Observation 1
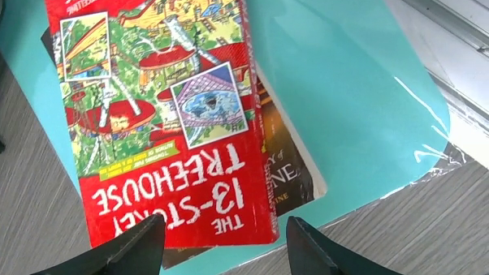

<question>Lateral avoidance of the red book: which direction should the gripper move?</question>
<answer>Right</answer>
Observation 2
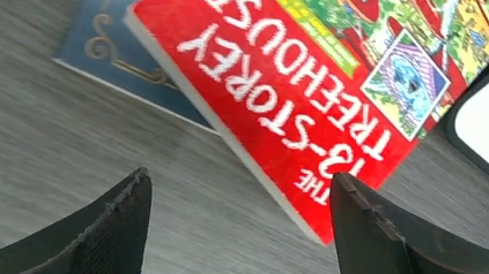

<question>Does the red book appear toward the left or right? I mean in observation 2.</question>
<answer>Right</answer>
